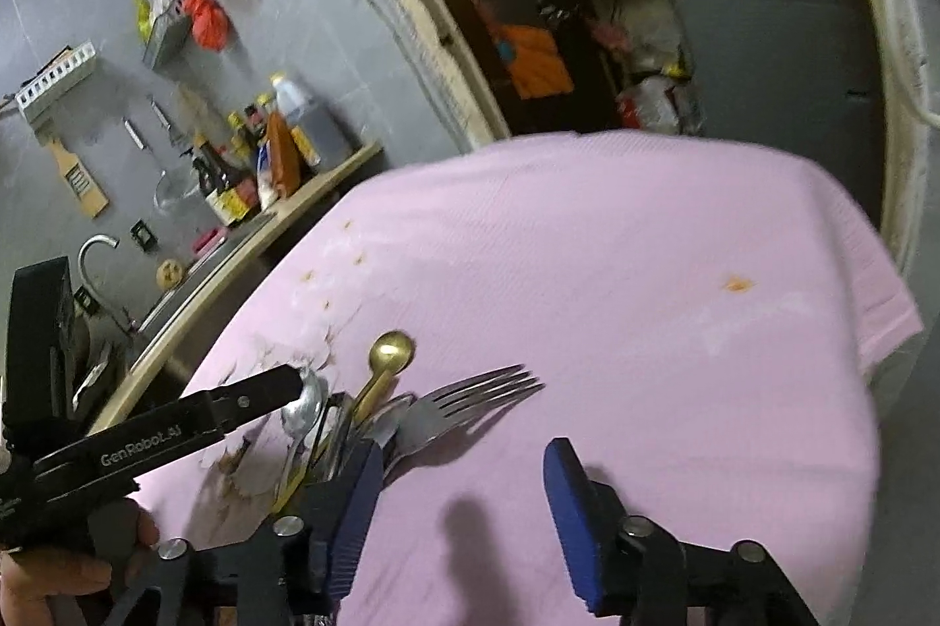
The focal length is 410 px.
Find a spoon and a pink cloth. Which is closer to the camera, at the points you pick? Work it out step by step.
Spoon: at (391, 354), depth ≈ 20.6 cm
Pink cloth: at (699, 301), depth ≈ 14.7 cm
Depths: 14.7 < 20.6
Closer to the camera: pink cloth
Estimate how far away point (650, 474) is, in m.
0.112
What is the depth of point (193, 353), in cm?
66.1
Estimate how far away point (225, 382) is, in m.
0.297
